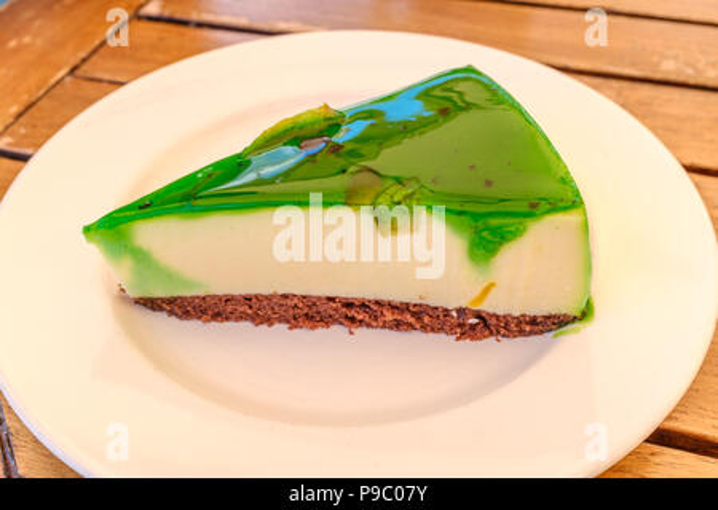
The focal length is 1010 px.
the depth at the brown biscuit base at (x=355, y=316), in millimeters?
250mm.
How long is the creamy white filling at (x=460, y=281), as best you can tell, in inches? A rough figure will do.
4in.
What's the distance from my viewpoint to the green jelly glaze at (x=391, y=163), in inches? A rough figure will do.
9in.
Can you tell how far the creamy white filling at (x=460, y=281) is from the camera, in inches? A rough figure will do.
10in.
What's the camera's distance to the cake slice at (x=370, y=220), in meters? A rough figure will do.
0.24m.
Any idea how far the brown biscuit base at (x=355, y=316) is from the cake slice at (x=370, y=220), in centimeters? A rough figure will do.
3cm.
